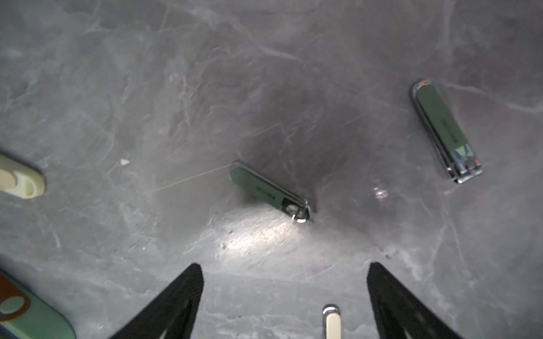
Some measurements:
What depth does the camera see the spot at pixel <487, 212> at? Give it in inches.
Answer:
4.6 in or so.
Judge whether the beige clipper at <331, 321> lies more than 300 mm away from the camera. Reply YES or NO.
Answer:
NO
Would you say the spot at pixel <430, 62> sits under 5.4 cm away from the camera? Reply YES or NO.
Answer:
NO
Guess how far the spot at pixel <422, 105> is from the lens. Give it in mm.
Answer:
About 108 mm from the camera.
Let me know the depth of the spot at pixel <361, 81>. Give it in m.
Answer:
It's about 0.109 m away.
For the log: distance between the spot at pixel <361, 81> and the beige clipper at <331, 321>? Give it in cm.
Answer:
Approximately 15.3 cm.
